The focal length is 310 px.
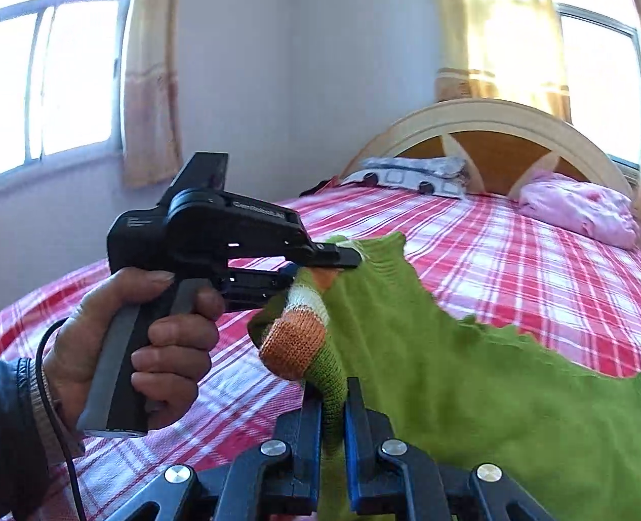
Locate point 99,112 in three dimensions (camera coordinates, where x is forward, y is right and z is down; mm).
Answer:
(1166, -1118, -806)

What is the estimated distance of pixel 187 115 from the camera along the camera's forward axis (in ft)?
4.802

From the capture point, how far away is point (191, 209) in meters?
0.130

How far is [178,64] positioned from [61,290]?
57.72 inches

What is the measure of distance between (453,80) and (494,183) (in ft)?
2.077

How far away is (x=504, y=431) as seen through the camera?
0.551 feet

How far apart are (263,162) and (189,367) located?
1953 mm

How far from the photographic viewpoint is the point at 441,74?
4.802 ft

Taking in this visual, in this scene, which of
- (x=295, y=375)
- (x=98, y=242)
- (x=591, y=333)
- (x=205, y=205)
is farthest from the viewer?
(x=98, y=242)

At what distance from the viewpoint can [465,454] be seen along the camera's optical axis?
0.161 meters

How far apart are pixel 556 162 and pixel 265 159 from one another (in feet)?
5.665

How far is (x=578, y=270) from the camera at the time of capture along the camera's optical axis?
0.533 metres

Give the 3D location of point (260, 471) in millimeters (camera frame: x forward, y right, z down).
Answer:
(61, -15, 50)

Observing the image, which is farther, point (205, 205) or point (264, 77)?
point (264, 77)

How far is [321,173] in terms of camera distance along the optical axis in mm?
2123

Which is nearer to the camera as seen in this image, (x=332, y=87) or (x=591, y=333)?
(x=591, y=333)

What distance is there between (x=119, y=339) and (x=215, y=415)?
145 millimetres

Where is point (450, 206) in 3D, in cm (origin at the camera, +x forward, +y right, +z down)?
(109.9, 48.8, -21.5)

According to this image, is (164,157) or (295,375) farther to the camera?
(164,157)

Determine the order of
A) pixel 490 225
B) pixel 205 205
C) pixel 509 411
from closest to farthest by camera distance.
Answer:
pixel 205 205 < pixel 509 411 < pixel 490 225

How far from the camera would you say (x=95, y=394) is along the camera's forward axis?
0.321 feet

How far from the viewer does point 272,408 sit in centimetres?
23.9

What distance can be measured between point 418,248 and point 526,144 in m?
1.251
